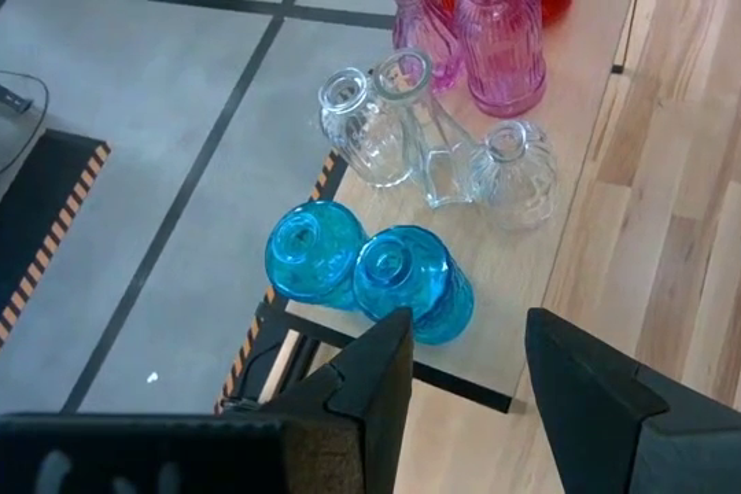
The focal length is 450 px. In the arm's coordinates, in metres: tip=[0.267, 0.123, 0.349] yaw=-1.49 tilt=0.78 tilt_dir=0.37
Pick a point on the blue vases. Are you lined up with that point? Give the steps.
Blue vases: pixel (360, 269)
Spot straight below the gripper: (551, 405)
Error right in the image ≈ -0.087 m
Error up in the image ≈ 0.063 m
Image right, in the arm's axes = (cos(yaw), sin(yaw)) = (cos(-1.49), sin(-1.49)) = (0.081, -0.997)
Image up, in the arm's axes = (-sin(yaw), cos(yaw)) = (0.997, 0.081)
Move = error right × image right + error up × image up = -0.087 × (0.081, -0.997) + 0.063 × (0.997, 0.081) = (0.056, 0.092) m
Goal = tip + move = (0.267, 0.123) + (0.056, 0.092) = (0.323, 0.215) m
Length of the move = √(0.056² + 0.092²) = 0.108 m
Lined up (within 0.02 m)? 0.108 ≥ 0.02, so no
